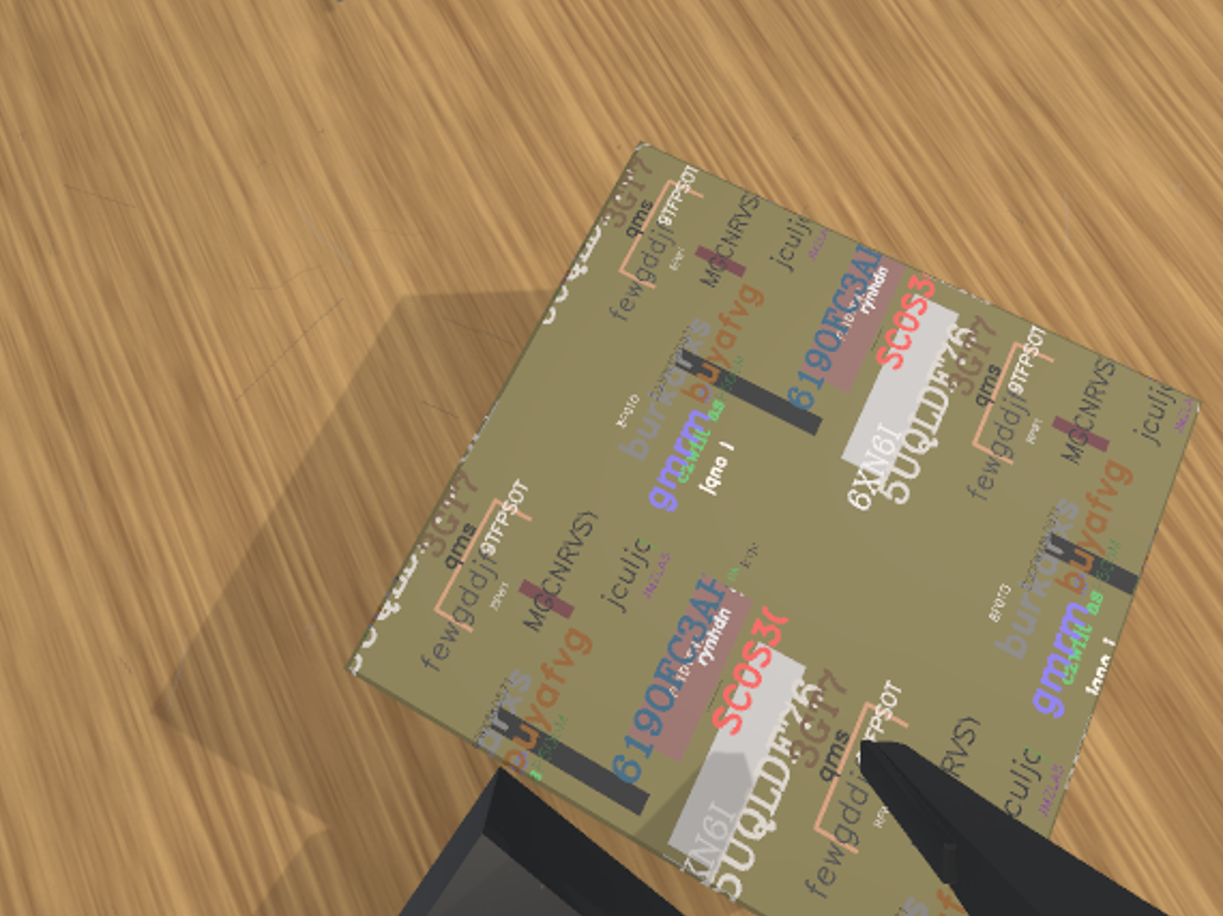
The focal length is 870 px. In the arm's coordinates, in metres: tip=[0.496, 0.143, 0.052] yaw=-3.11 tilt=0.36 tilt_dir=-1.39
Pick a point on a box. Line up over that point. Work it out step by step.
Box: at (779, 552)
Where the gripper would land: (476, 682)
Offset right in the picture ≈ 0.051 m
Offset up in the picture ≈ 0.023 m
Picture right, in the arm's axes = (cos(yaw), sin(yaw)) = (cos(-3.11), sin(-3.11)) = (-1.000, -0.032)
Picture up, in the arm's axes = (-sin(yaw), cos(yaw)) = (0.032, -1.000)
Move = offset right × picture right + offset up × picture up = 0.051 × (-1.000, -0.032) + 0.023 × (0.032, -1.000) = (-0.050, -0.025) m
Target = tip + move = (0.496, 0.143) + (-0.050, -0.025) = (0.446, 0.118) m
Length of the move = √((-0.050)² + (-0.025)²) = 0.056 m
Lined up before moving (within 0.02 m)? 0.056 ≥ 0.02, so no
